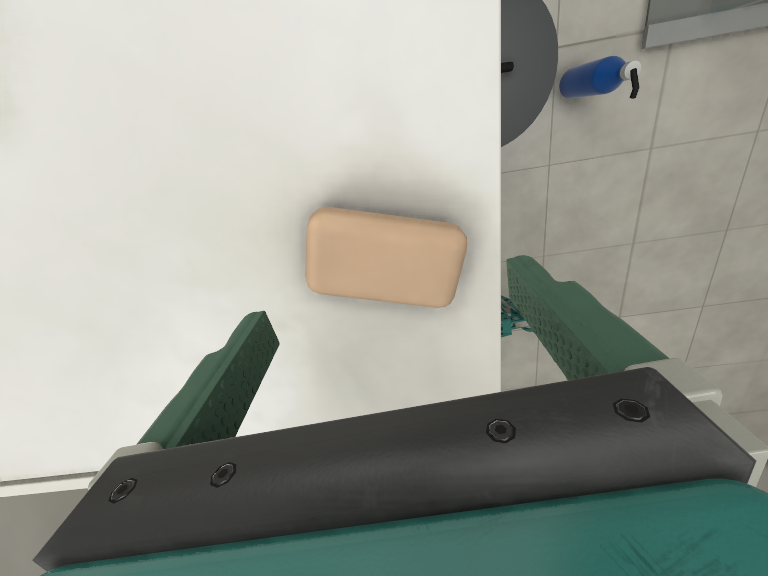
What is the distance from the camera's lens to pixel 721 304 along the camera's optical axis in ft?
4.03

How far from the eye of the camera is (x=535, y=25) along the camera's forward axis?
1.989ft

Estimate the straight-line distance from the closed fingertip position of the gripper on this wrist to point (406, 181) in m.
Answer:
0.08

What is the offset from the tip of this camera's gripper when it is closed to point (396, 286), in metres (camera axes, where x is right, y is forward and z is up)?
(0.006, 0.033, 0.008)

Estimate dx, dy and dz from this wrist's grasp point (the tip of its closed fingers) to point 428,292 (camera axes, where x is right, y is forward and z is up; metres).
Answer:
(0.025, 0.035, 0.005)

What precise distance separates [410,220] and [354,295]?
53 mm

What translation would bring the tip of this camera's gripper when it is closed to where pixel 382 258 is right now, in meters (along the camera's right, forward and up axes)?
(-0.002, 0.026, 0.023)

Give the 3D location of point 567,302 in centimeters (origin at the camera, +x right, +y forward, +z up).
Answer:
(5.7, 10.3, -0.5)

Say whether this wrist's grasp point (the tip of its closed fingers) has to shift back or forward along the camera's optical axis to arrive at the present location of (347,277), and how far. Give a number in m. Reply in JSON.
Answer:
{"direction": "forward", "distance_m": 0.031}

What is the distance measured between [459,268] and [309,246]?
0.274 ft

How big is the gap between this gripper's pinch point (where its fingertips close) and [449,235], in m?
0.05

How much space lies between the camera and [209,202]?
193 mm

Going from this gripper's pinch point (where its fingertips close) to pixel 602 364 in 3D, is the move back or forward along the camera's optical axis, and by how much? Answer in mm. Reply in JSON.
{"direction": "back", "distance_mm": 73}

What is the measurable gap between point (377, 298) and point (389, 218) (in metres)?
0.05

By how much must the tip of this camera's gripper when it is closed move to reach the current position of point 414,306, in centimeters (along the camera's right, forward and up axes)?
(2.0, 7.1, -0.5)

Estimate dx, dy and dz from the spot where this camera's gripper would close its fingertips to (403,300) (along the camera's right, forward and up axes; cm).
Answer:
(1.1, 3.9, 0.0)

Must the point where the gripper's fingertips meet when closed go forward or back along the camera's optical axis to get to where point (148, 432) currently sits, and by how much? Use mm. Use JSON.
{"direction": "back", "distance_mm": 57}

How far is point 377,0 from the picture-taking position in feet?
0.50

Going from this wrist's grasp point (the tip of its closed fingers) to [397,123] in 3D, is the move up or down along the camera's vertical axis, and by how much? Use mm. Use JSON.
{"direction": "up", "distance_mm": 94}

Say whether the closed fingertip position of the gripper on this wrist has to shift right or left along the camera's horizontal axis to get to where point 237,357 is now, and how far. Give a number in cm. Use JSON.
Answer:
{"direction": "left", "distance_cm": 5.6}
